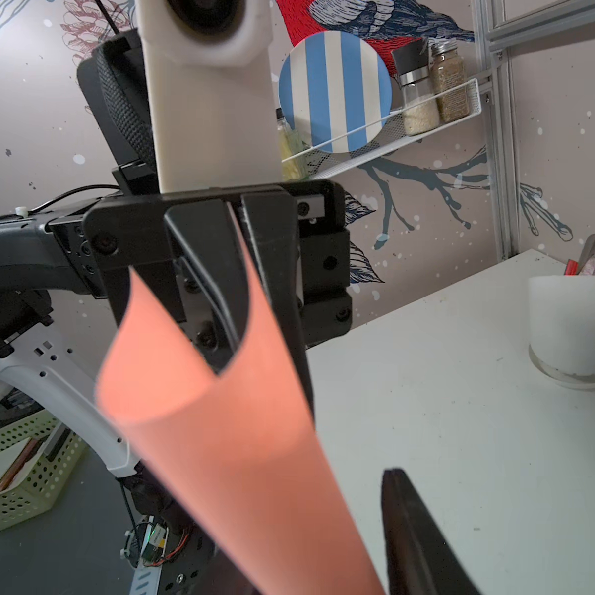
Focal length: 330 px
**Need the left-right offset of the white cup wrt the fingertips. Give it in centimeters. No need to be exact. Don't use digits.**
right twenty-nine centimetres

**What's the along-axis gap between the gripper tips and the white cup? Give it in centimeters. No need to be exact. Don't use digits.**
twenty-nine centimetres

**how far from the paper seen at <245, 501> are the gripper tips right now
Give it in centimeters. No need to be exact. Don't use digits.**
four centimetres

